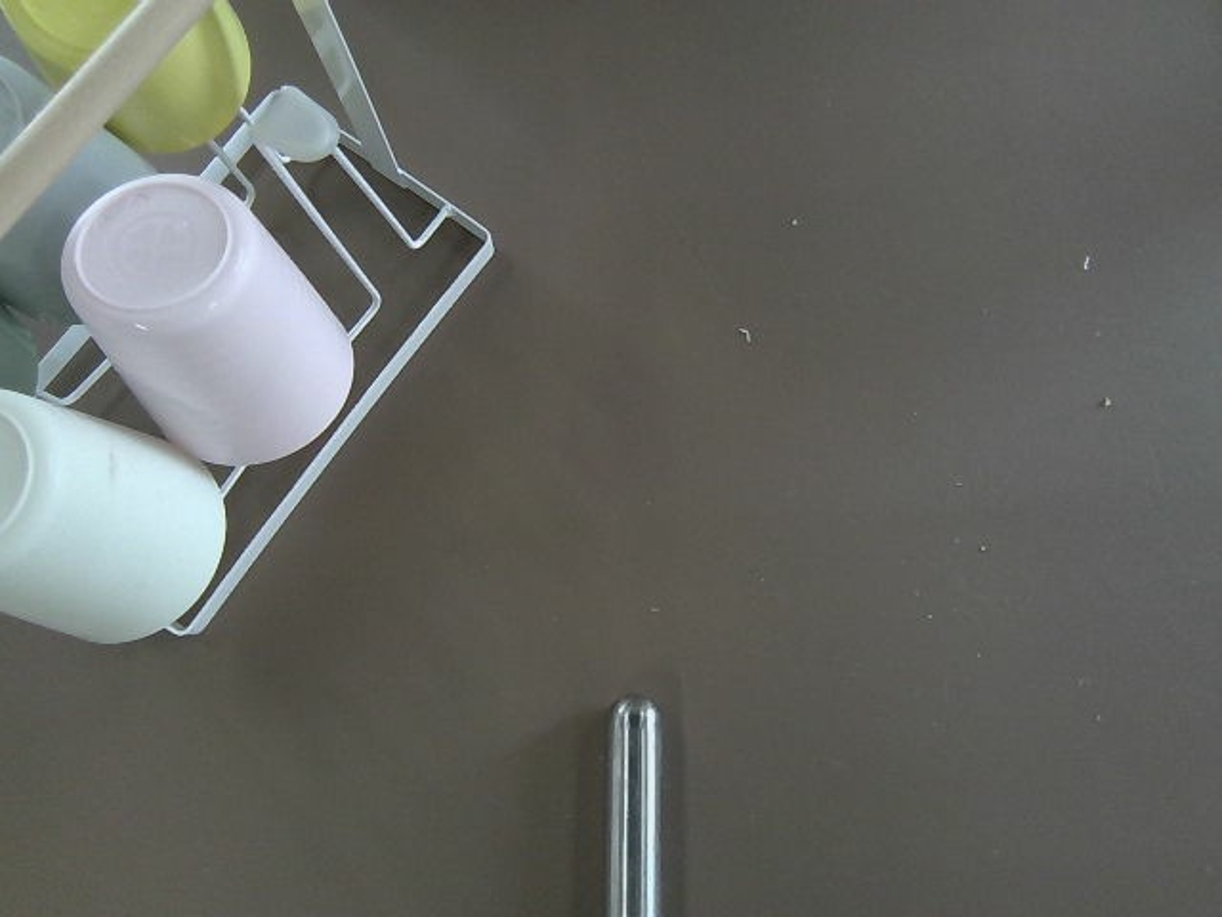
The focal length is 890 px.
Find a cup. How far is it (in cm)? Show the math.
Position in the image: (111, 520)
Edge pixels: (60, 631), (124, 429)
Span in the image = sqrt((124 - 60)**2 + (631 - 429)**2) = 212 px
Real span ~ 6.8 cm
Depth = focal length * real span / span in the image = 890 * 6.8 / 212 = 28.5 cm
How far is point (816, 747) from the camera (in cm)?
39.8
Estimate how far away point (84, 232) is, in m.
0.260
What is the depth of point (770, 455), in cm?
42.2
